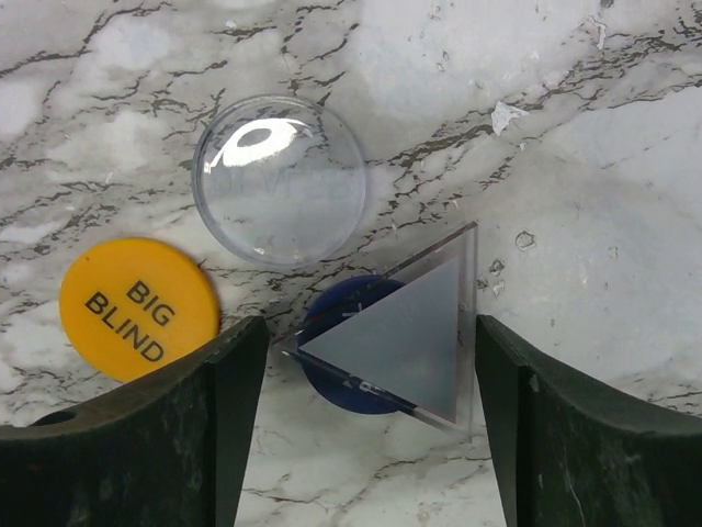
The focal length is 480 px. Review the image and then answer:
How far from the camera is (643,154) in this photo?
0.13 meters

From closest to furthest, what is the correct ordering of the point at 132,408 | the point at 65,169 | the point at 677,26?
the point at 132,408, the point at 677,26, the point at 65,169

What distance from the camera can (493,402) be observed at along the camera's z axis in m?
0.12

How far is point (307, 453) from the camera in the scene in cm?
16.8

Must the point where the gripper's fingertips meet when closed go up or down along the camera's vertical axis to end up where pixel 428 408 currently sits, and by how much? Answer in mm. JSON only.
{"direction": "down", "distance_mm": 27}

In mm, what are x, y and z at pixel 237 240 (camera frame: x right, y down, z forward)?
(-34, -7, 147)

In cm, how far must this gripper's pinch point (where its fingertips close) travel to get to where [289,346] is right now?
2.9

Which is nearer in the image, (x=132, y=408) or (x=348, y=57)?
(x=132, y=408)

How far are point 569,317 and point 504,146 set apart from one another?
0.195 ft

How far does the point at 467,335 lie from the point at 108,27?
138mm

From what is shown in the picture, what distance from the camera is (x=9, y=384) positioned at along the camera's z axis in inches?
6.58

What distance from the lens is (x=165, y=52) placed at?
0.447 feet

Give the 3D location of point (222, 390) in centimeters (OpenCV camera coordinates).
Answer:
(-2.9, 2.9, 11.0)

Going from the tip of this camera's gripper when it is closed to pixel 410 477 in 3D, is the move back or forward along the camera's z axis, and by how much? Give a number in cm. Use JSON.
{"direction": "forward", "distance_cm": 1.9}

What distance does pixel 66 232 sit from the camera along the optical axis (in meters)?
0.15

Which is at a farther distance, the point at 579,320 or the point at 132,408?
the point at 579,320

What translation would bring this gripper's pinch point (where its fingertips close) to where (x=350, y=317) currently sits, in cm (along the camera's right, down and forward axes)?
(-0.7, -0.3, -0.2)

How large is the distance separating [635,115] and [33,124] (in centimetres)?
17.5

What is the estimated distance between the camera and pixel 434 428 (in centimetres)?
16.0

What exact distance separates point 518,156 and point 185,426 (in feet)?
0.36

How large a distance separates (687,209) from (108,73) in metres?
0.17

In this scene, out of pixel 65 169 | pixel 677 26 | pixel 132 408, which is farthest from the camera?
pixel 65 169

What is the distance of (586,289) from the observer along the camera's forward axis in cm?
14.6

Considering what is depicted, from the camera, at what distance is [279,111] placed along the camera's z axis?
0.14 meters

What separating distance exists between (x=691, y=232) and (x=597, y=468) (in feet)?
0.38

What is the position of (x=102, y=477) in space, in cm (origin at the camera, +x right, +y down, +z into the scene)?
(-3.3, 2.8, 6.5)
